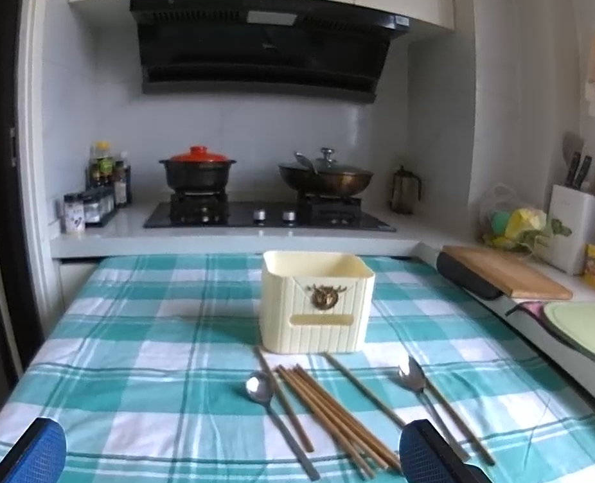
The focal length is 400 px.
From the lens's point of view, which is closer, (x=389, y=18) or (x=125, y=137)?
(x=389, y=18)

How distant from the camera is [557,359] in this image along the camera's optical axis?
57.7 cm

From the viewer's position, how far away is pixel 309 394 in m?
0.483

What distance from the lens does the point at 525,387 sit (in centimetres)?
52.8

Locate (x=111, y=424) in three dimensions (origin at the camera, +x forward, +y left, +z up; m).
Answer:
(0.383, 0.211, -0.207)

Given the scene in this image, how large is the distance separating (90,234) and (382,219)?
3.132 ft

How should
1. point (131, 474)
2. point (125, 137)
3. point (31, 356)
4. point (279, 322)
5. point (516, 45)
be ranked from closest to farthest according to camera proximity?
point (131, 474), point (279, 322), point (31, 356), point (516, 45), point (125, 137)

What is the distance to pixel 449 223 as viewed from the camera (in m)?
1.353

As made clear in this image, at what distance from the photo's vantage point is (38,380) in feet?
1.424

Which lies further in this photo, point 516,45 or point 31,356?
point 516,45

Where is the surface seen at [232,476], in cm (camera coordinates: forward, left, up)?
(33.7, 5.8, -23.0)

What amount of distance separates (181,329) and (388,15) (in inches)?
46.42

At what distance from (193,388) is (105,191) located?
907mm

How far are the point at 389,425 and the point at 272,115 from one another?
1322 millimetres

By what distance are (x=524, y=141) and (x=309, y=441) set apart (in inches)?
48.27

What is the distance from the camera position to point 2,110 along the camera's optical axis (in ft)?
2.397

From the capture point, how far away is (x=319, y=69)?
139.2cm

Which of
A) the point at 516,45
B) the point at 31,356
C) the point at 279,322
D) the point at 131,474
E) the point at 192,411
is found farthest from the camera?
the point at 516,45

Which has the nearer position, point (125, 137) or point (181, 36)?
point (181, 36)

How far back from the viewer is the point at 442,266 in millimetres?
993

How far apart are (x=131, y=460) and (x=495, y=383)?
20.68 inches

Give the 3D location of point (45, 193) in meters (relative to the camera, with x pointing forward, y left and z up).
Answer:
(0.884, 0.643, 0.152)

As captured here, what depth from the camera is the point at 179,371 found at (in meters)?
0.508
